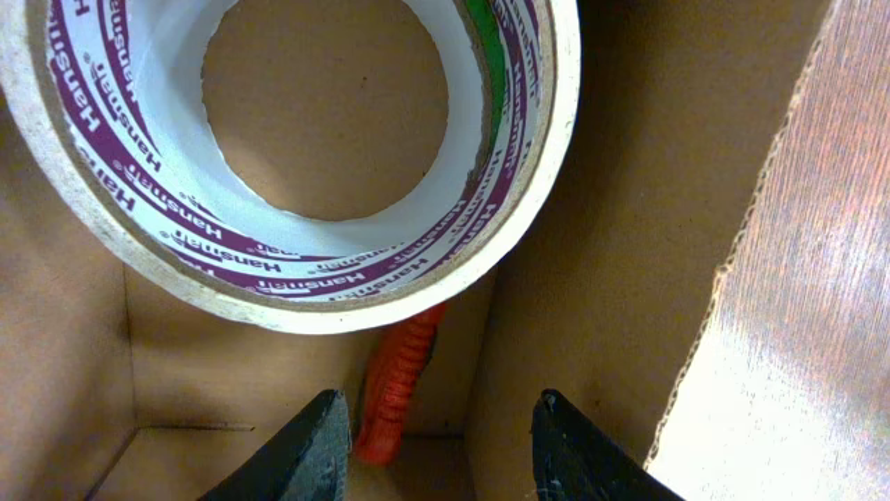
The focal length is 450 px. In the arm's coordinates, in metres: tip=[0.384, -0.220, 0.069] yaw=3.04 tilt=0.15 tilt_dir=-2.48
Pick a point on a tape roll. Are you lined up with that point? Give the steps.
Tape roll: pixel (292, 273)
Where the gripper would land: (420, 268)
Gap right in the image ≈ -0.033 m
Gap up in the image ≈ 0.025 m
Image right, in the arm's axes = (cos(yaw), sin(yaw)) = (cos(3.04), sin(3.04)) = (-0.995, 0.101)
Image up, in the arm's axes = (-sin(yaw), cos(yaw)) = (-0.101, -0.995)
Move = gap right × image right + gap up × image up = -0.033 × (-0.995, 0.101) + 0.025 × (-0.101, -0.995) = (0.030, -0.028) m
Goal = tip + move = (0.384, -0.220) + (0.030, -0.028) = (0.414, -0.248) m
Distance to move = √(0.030² + (-0.028)²) = 0.041 m
Lined up (within 0.02 m)? 0.041 ≥ 0.02, so no
